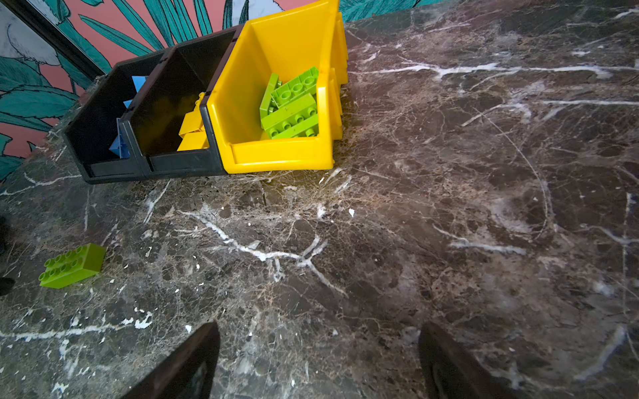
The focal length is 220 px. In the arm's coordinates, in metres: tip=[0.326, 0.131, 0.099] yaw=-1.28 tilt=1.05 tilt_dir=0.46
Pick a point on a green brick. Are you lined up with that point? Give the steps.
Green brick: pixel (300, 110)
Spot straight below the gripper: (349, 343)
Gap right in the image ≈ -0.029 m
Gap up in the image ≈ 0.208 m
Image right, in the arm's axes = (cos(yaw), sin(yaw)) = (cos(-1.28), sin(-1.28)) = (0.287, -0.958)
Image up, in the arm's axes = (-sin(yaw), cos(yaw)) = (0.958, 0.287)
Move = gap right × image right + gap up × image up = -0.029 × (0.287, -0.958) + 0.208 × (0.958, 0.287) = (0.191, 0.087) m
New position = tip + move = (0.326, 0.131) + (0.191, 0.087) = (0.517, 0.218) m
Length of the move = √(0.191² + 0.087²) = 0.210 m
Lined up (within 0.02 m)? 0.210 ≥ 0.02, so no
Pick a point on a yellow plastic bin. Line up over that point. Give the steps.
Yellow plastic bin: pixel (294, 40)
Spot straight below the gripper: (349, 343)
Gap right in the image ≈ -0.032 m
Gap up in the image ≈ 0.307 m
Image right, in the arm's axes = (cos(yaw), sin(yaw)) = (cos(-1.28), sin(-1.28)) = (0.287, -0.958)
Image up, in the arm's axes = (-sin(yaw), cos(yaw)) = (0.958, 0.287)
Move = gap right × image right + gap up × image up = -0.032 × (0.287, -0.958) + 0.307 × (0.958, 0.287) = (0.285, 0.119) m
New position = tip + move = (0.326, 0.131) + (0.285, 0.119) = (0.611, 0.250) m
Length of the move = √(0.285² + 0.119²) = 0.309 m
Lined up before the move (within 0.02 m)? 0.309 ≥ 0.02, so no
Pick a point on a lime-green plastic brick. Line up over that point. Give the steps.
Lime-green plastic brick: pixel (74, 266)
Spot straight below the gripper: (349, 343)
Gap right in the image ≈ -0.310 m
Gap up in the image ≈ 0.077 m
Image right, in the arm's axes = (cos(yaw), sin(yaw)) = (cos(-1.28), sin(-1.28)) = (0.287, -0.958)
Image up, in the arm's axes = (-sin(yaw), cos(yaw)) = (0.958, 0.287)
Move = gap right × image right + gap up × image up = -0.310 × (0.287, -0.958) + 0.077 × (0.958, 0.287) = (-0.015, 0.319) m
New position = tip + move = (0.326, 0.131) + (-0.015, 0.319) = (0.311, 0.450) m
Length of the move = √((-0.015)² + 0.319²) = 0.319 m
Lined up before the move (within 0.02 m)? 0.319 ≥ 0.02, so no
